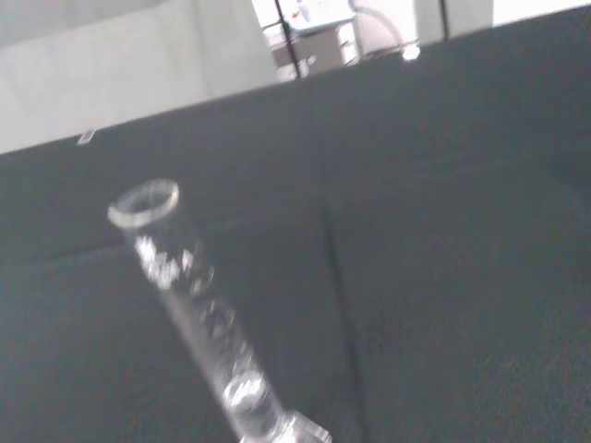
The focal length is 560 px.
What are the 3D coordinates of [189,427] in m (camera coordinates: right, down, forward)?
(-0.072, 0.137, 0.377)

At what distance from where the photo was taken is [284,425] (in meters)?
0.315

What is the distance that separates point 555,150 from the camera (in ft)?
1.744

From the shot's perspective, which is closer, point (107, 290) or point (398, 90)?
point (107, 290)

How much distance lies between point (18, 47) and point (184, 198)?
1247mm

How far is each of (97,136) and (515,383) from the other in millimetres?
705

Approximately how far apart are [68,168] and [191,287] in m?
0.611

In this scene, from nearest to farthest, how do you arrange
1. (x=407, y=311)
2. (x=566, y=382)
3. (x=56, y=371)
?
(x=566, y=382), (x=407, y=311), (x=56, y=371)

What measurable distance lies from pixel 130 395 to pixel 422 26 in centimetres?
187.0

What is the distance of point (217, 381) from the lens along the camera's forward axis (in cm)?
28.2

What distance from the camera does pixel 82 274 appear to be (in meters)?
0.560

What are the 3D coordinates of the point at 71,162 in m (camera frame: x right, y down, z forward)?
(-0.316, -0.084, 0.794)

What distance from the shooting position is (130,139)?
809 mm

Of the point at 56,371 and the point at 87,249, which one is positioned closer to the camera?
the point at 56,371

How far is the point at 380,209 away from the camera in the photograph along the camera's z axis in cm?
52.4

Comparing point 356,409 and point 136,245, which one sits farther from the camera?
point 356,409

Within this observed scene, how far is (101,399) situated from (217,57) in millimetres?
1486

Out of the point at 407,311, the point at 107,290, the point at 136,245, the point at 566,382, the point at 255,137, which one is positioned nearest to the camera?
the point at 136,245

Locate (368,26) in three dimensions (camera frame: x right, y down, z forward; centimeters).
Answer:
(30.8, -85.4, 246.1)

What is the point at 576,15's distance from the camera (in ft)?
2.552

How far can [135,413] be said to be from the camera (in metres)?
0.400

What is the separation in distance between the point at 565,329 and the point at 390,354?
0.113m

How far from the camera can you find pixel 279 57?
1982 millimetres
